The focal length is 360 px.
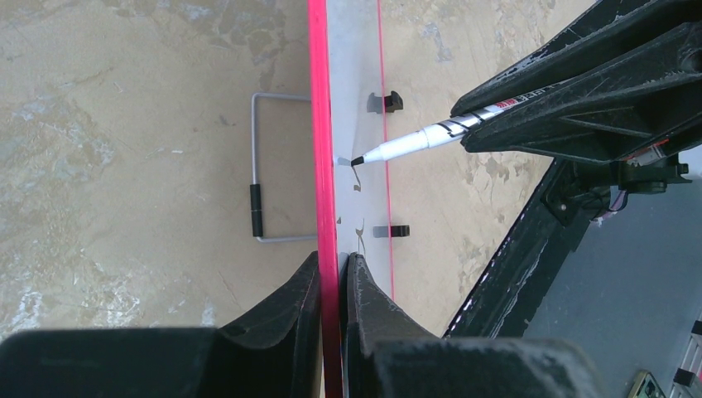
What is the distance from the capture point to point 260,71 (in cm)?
36.9

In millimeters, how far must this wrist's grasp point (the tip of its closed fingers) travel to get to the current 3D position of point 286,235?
237

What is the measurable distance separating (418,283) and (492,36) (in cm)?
37.3

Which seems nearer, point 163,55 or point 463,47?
point 163,55

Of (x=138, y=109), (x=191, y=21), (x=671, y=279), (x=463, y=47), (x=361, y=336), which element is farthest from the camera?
(x=671, y=279)

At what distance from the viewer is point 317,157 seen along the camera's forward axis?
0.373 ft

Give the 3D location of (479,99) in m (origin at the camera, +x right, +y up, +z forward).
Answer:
(0.053, 0.044, 0.152)

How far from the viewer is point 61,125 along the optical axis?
0.296m

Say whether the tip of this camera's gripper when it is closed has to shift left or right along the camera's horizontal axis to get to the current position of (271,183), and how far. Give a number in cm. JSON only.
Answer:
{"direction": "left", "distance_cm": 8.0}

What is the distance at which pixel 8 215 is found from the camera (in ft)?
0.918

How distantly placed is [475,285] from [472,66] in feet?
1.002

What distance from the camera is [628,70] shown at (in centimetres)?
12.5

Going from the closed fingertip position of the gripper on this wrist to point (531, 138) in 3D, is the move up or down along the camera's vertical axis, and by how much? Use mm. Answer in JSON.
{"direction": "up", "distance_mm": 52}

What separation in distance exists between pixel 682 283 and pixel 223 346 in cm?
96.3

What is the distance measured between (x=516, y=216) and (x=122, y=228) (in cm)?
49.4

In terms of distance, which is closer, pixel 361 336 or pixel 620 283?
pixel 361 336

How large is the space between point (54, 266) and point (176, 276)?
92 millimetres

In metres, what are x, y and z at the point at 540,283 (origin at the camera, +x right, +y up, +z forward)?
(0.278, -0.122, 0.533)

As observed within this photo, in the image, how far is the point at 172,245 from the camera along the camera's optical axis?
329mm

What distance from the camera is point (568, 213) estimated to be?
0.562 m

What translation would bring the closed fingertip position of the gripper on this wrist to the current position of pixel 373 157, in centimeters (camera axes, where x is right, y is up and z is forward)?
(1.6, 4.4, 1.1)

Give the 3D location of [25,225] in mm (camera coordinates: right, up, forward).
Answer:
(-268, -19, 284)

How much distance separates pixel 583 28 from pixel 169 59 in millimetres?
336

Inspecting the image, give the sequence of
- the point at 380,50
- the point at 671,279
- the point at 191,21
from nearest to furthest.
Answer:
1. the point at 191,21
2. the point at 380,50
3. the point at 671,279

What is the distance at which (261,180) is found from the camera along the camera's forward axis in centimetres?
36.6

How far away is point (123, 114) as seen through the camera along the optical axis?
12.41 inches

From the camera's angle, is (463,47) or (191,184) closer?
(191,184)
